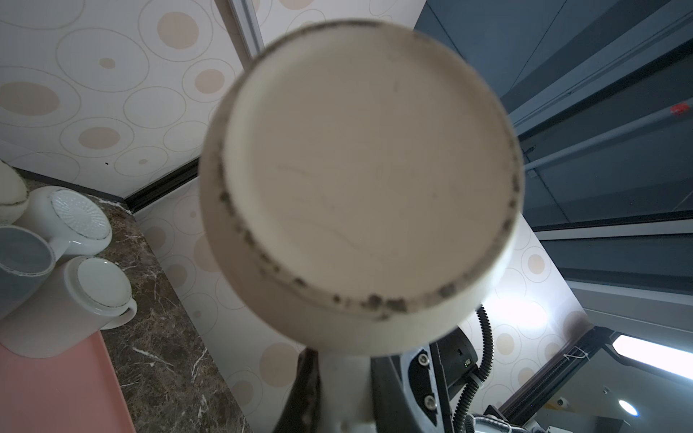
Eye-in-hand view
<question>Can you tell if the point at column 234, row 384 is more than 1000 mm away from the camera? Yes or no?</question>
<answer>No.</answer>
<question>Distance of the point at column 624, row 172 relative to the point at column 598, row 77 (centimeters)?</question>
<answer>94.7 cm.</answer>
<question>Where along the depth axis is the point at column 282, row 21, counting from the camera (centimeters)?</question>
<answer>46.1 cm.</answer>
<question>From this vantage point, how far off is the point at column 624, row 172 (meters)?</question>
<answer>2.046 m.</answer>
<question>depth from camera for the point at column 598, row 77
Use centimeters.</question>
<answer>161.9 cm.</answer>
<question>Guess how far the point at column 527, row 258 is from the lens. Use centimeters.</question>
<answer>75.4 cm.</answer>
